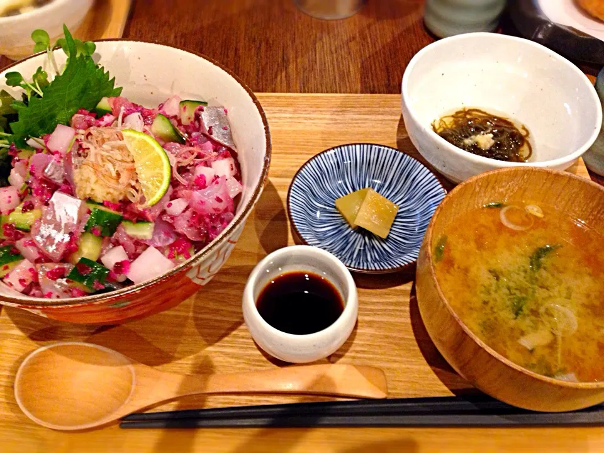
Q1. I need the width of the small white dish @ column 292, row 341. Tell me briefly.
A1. Somewhere near 54 mm.

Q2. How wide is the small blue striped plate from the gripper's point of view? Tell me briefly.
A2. Approximately 84 mm.

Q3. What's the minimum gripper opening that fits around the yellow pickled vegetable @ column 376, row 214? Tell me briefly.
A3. The yellow pickled vegetable @ column 376, row 214: about 24 mm.

